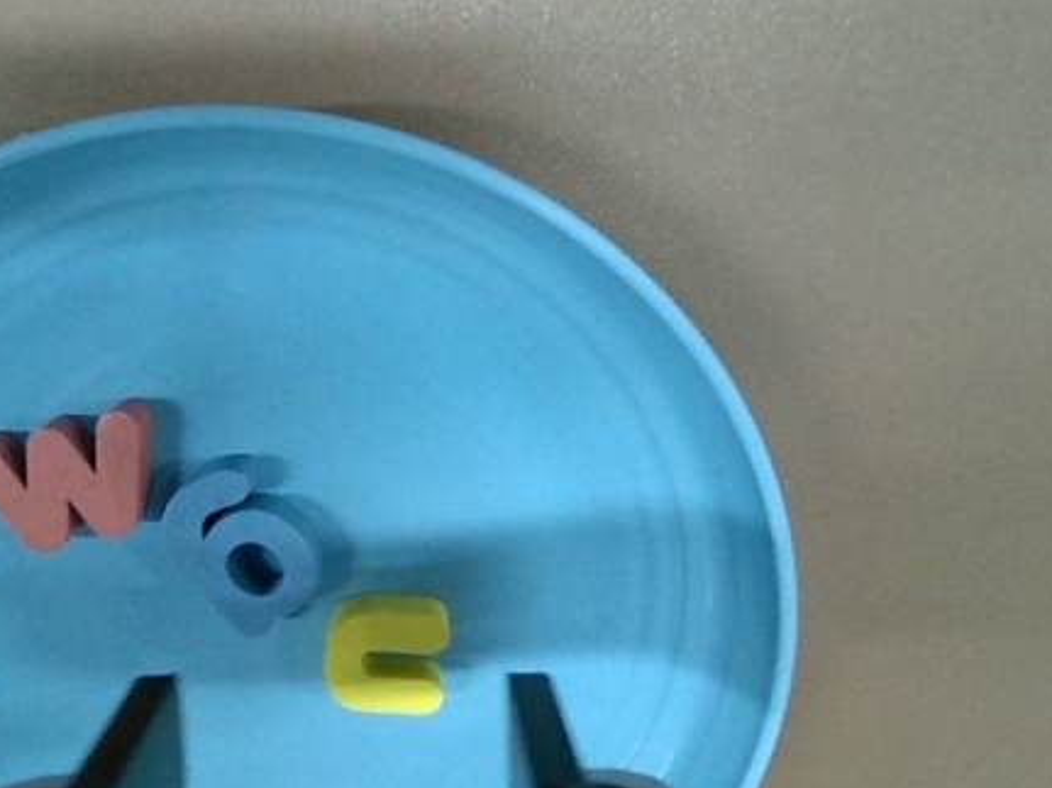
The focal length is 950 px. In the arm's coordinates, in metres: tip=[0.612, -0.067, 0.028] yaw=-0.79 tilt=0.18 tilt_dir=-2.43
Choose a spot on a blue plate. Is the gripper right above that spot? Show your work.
Blue plate: at (352, 242)
Spot straight below the gripper: (350, 640)
Error right in the picture ≈ 0.002 m
Error up in the picture ≈ 0.078 m
Picture right, in the arm's axes = (cos(yaw), sin(yaw)) = (cos(-0.79), sin(-0.79)) = (0.704, -0.710)
Picture up, in the arm's axes = (-sin(yaw), cos(yaw)) = (0.710, 0.704)
Move = error right * picture right + error up * picture up = 0.002 * (0.704, -0.710) + 0.078 * (0.710, 0.704) = (0.057, 0.053) m
New position = tip + move = (0.612, -0.067) + (0.057, 0.053) = (0.669, -0.014) m
Length of the move = sqrt(0.057^2 + 0.053^2) = 0.078 m
Lined up (within 0.02 m)? 0.078 >= 0.02, so no
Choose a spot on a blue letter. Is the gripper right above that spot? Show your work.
Blue letter: at (247, 540)
Spot straight below the gripper: (350, 640)
Error right in the picture ≈ -0.018 m
Error up in the picture ≈ 0.023 m
Picture right, in the arm's axes = (cos(yaw), sin(yaw)) = (cos(-0.79), sin(-0.79)) = (0.704, -0.710)
Picture up, in the arm's axes = (-sin(yaw), cos(yaw)) = (0.710, 0.704)
Move = error right * picture right + error up * picture up = -0.018 * (0.704, -0.710) + 0.023 * (0.710, 0.704) = (0.004, 0.029) m
New position = tip + move = (0.612, -0.067) + (0.004, 0.029) = (0.616, -0.038) m
Length of the move = sqrt(0.004^2 + 0.029^2) = 0.029 m
Lined up (within 0.02 m)? 0.029 >= 0.02, so no
